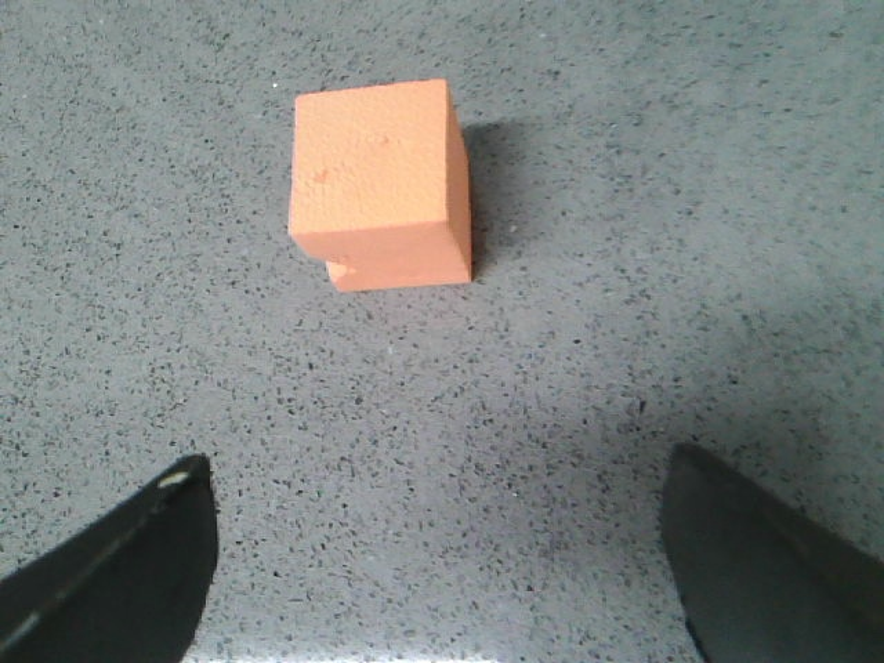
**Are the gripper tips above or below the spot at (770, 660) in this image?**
Above

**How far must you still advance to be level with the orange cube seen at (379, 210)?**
14.3 centimeters

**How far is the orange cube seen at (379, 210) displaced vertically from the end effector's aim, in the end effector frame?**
Up by 2.1 centimeters

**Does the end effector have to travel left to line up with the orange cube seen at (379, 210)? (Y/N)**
Y

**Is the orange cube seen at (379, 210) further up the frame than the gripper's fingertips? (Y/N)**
Y

